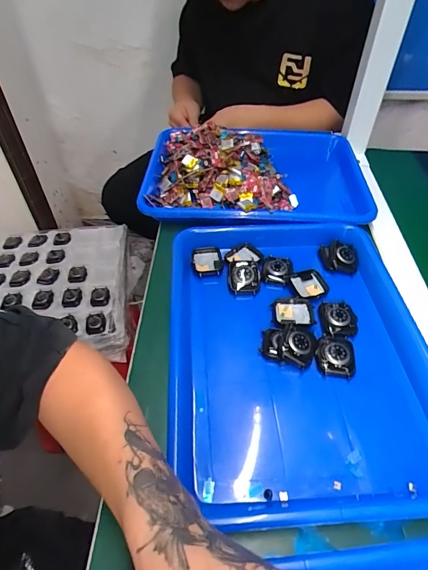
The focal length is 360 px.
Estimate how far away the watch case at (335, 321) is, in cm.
40.1
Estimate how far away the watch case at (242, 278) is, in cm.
44.0
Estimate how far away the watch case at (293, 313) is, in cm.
40.6
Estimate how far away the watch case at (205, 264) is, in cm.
46.3
